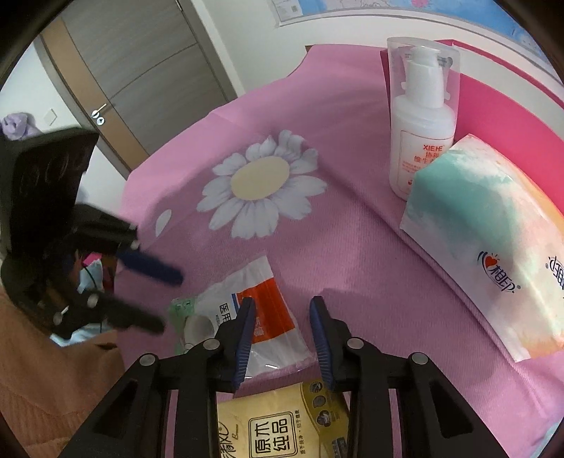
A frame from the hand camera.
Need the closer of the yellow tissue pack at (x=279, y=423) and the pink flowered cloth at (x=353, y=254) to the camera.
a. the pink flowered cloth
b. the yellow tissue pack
b
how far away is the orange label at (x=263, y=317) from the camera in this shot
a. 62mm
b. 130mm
b
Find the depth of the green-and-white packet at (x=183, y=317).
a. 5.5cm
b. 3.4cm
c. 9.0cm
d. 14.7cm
d
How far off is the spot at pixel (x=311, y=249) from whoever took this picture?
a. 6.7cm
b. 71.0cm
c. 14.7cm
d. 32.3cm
c
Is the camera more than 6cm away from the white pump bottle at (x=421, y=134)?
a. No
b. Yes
b
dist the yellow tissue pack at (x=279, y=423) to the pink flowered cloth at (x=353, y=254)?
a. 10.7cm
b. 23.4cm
a
